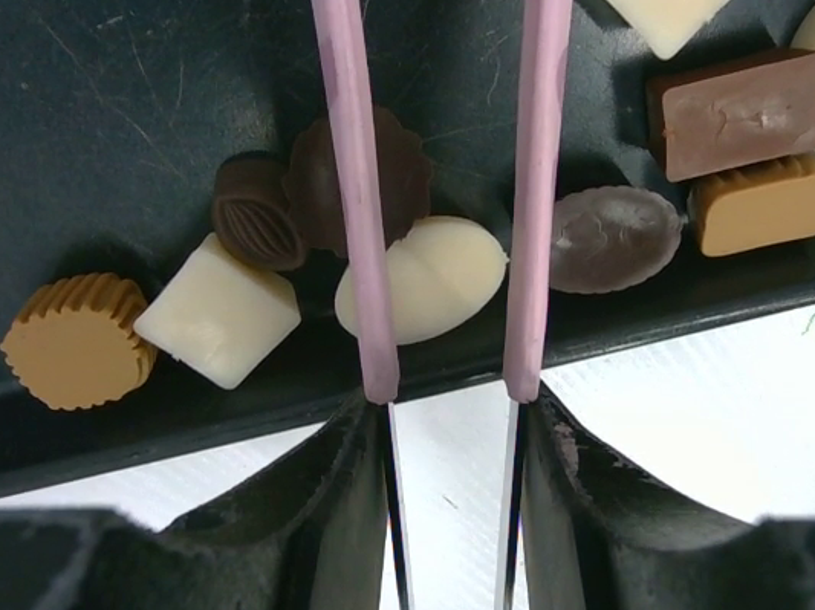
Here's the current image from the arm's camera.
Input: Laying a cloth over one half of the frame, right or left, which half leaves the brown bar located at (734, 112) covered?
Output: right
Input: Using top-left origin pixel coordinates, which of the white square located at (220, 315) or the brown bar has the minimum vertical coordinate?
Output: the brown bar
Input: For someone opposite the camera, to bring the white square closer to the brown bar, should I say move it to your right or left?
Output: left
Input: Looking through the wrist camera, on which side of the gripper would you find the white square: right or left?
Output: left
